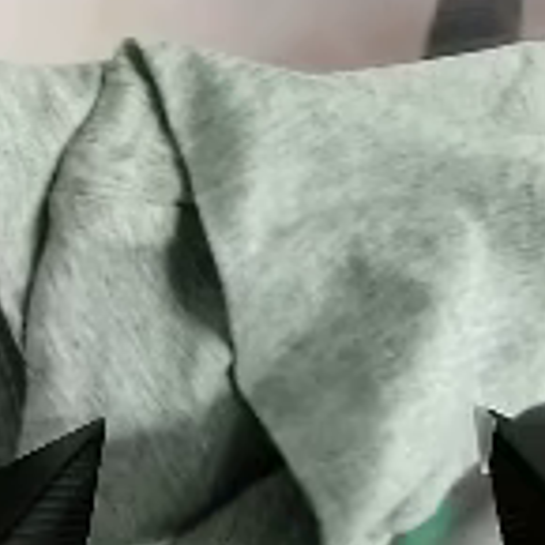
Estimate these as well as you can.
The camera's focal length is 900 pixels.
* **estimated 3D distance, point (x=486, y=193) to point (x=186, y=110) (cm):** 8
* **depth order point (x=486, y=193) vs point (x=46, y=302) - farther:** point (x=486, y=193)
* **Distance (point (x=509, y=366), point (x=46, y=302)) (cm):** 12
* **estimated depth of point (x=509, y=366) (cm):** 23
